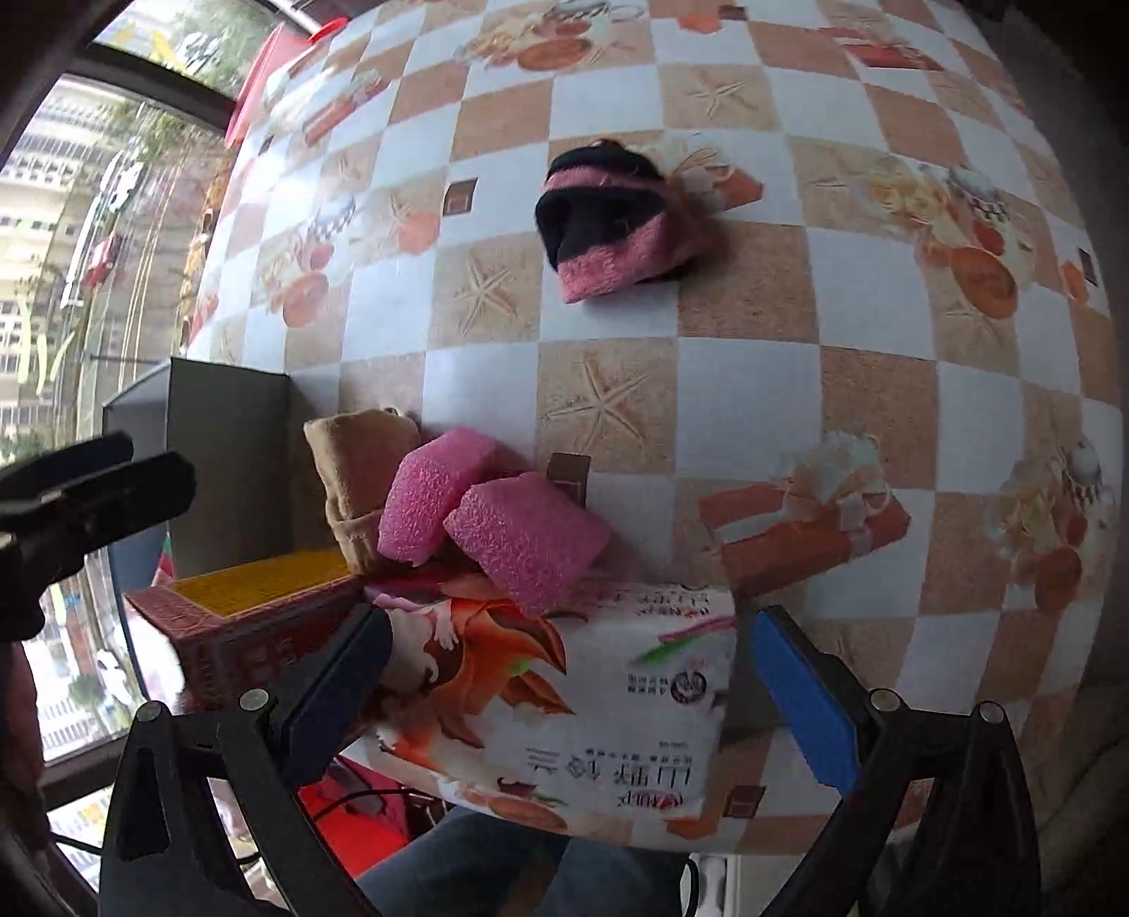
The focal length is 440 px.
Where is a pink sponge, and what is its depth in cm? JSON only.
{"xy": [530, 539], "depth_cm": 13.7}
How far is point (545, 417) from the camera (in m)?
0.203
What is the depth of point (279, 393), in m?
0.247
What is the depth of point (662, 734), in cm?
13.1
